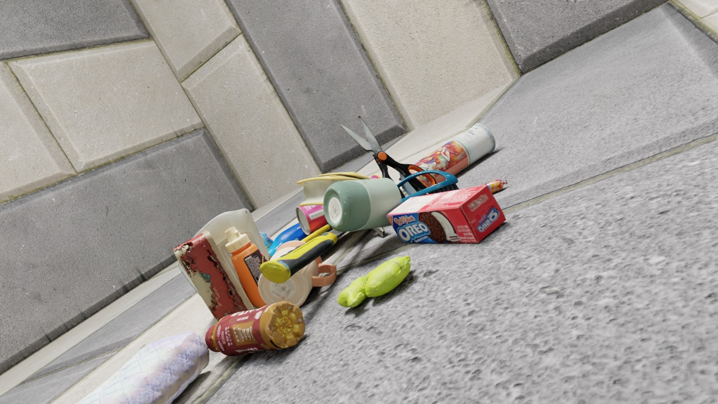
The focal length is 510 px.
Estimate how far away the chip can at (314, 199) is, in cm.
118.5
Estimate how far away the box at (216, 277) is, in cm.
82.9
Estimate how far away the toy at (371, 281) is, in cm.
64.8
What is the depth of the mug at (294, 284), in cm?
82.2
